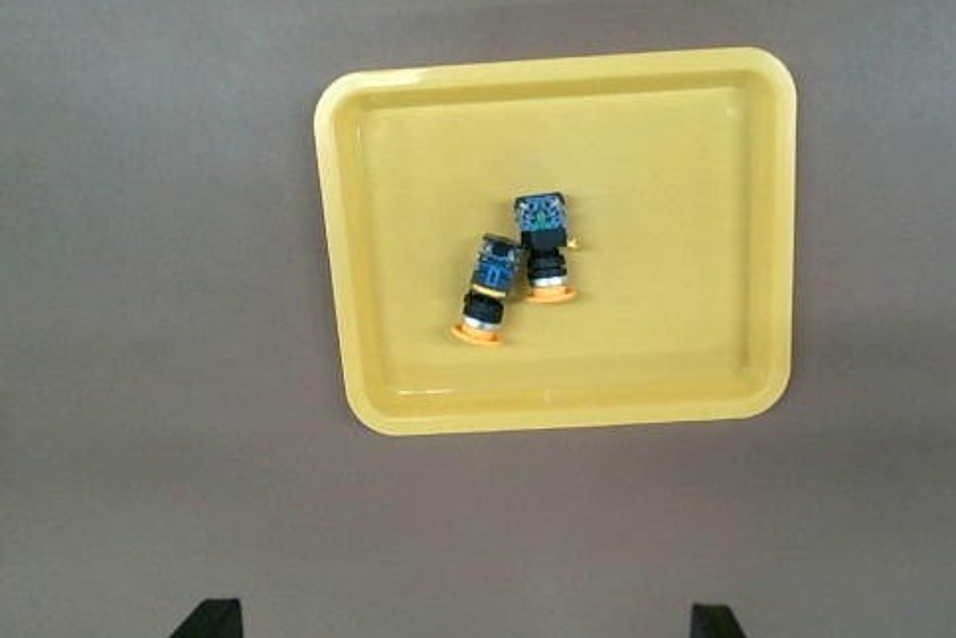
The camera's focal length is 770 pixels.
Query: the yellow tray, width
A rough figure will do.
Result: 33 cm
